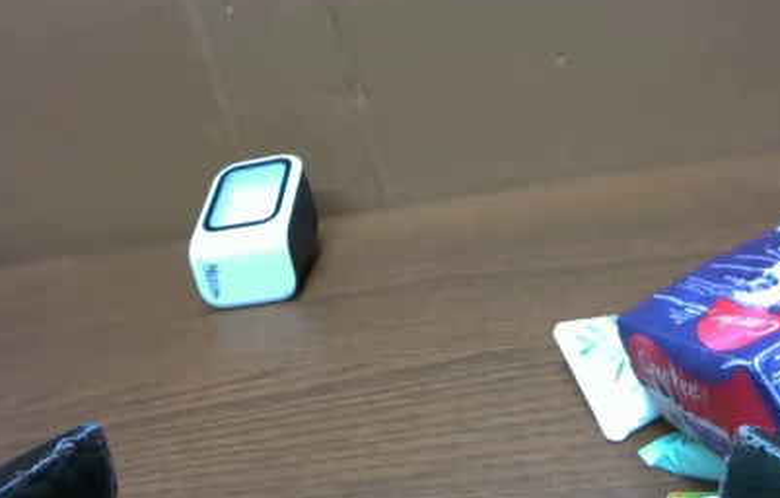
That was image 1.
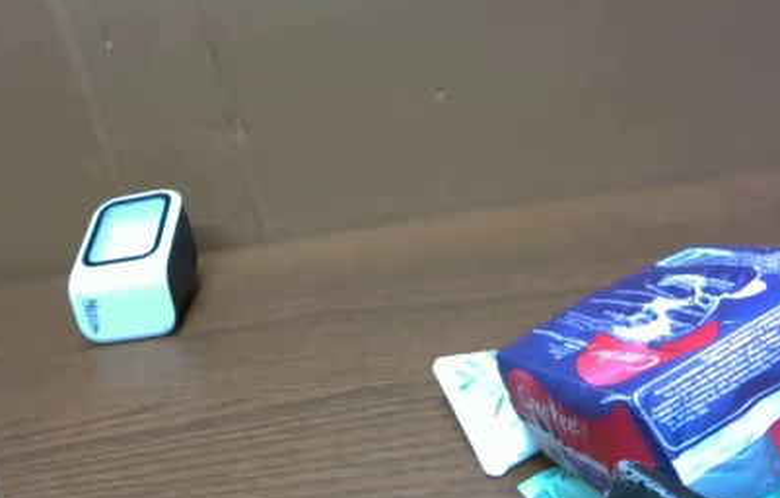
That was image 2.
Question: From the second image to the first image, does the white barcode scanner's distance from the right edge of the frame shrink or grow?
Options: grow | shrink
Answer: shrink

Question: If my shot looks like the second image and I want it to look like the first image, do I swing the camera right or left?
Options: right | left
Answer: left

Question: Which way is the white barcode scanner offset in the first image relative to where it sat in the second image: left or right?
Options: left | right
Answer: right

